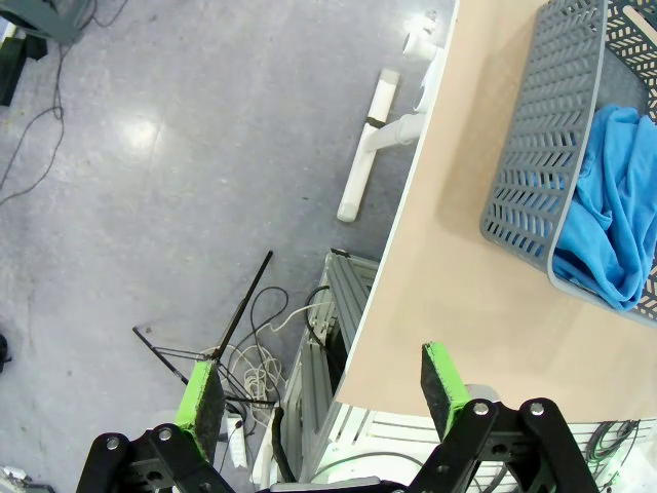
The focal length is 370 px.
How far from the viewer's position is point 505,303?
369mm

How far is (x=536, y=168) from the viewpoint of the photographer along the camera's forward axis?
262 millimetres

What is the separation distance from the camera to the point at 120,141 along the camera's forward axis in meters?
1.093

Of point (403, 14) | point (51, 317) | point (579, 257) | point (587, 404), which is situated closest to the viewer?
point (579, 257)

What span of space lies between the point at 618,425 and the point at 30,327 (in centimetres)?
209.2

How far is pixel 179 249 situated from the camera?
119.2 cm

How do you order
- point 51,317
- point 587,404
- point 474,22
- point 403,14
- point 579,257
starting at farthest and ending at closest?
point 51,317 > point 403,14 > point 587,404 > point 474,22 > point 579,257

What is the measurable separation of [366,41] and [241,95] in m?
0.447

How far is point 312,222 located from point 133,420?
115.4 centimetres

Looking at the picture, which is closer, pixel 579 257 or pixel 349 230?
pixel 579 257

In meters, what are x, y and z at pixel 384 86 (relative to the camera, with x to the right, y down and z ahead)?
(0.184, -0.527, 1.120)

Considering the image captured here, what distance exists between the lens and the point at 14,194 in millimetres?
1090

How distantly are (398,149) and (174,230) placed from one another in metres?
0.799

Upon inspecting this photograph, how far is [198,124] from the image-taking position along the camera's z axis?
1109 millimetres

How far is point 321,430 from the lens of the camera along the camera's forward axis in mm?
590

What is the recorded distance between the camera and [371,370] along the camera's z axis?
37.2 centimetres

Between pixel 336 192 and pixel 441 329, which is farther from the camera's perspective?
pixel 336 192

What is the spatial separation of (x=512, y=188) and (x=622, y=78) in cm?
25.7

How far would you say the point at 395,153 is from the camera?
46.72 inches

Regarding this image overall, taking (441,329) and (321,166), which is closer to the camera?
(441,329)

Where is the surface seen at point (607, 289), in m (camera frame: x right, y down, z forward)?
(0.212, 0.030, 0.225)

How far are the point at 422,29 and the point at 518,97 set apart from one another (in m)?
0.991

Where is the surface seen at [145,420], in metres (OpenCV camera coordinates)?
(-0.783, 0.735, 1.339)
